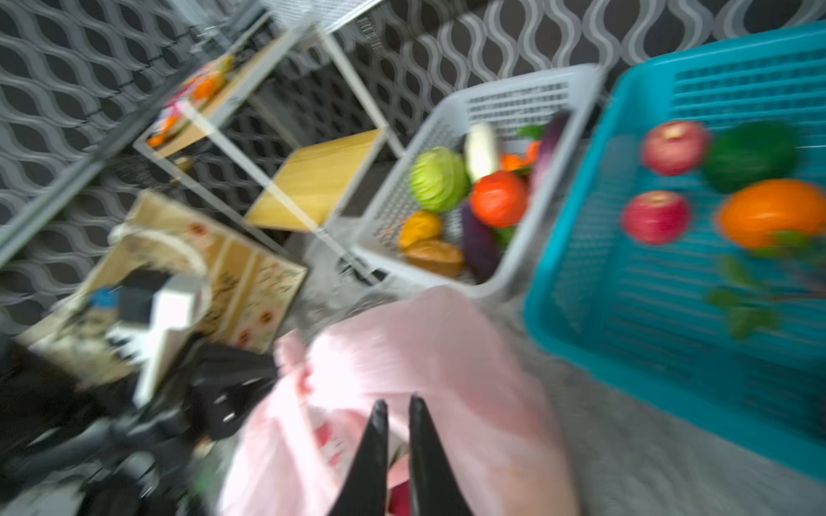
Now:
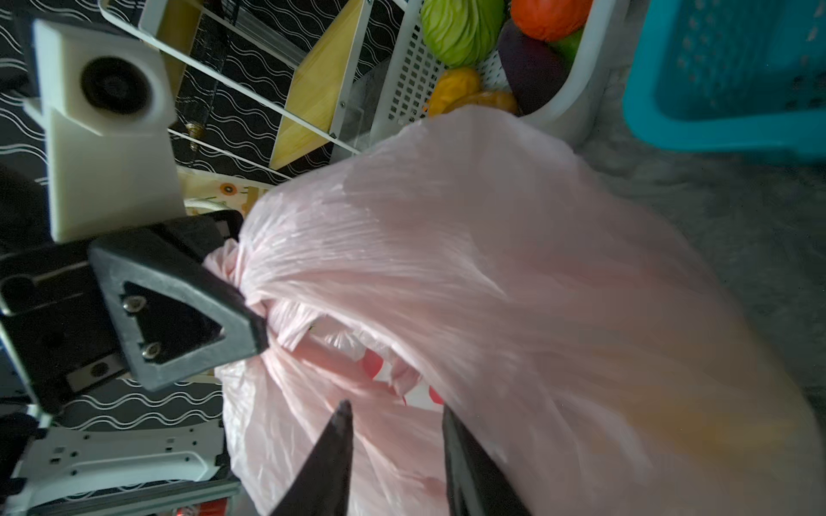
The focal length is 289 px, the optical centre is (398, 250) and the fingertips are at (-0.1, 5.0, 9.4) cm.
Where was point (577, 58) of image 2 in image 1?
[505, 258]
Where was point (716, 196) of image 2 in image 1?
[567, 372]
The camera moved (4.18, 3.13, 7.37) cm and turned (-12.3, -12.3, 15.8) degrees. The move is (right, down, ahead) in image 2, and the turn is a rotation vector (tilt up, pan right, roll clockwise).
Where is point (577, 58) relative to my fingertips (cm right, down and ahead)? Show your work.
In image 1: (505, 258)
Lens distortion: small, but non-square pixels can throw off triangulation
Depth by eye ≈ 17.8 cm
Right of the camera ≈ 11.1 cm
Down from the camera ≈ -11.1 cm
Offset = (right, down, depth) - fingertips = (11.1, -11.1, 17.8) - (-0.1, 5.0, 9.4) = (11.2, -16.1, 8.4) cm
Between the fingers? no
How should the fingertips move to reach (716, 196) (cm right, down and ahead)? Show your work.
In image 1: (567, 372)
Lens distortion: small, but non-square pixels can throw off triangulation
Depth by eye ≈ 19.5 cm
Right of the camera ≈ 21.6 cm
Down from the camera ≈ -3.4 cm
Offset = (right, down, depth) - fingertips = (21.6, -3.4, 19.5) - (-0.1, 5.0, 9.4) = (21.7, -8.4, 10.1) cm
Between the fingers? no
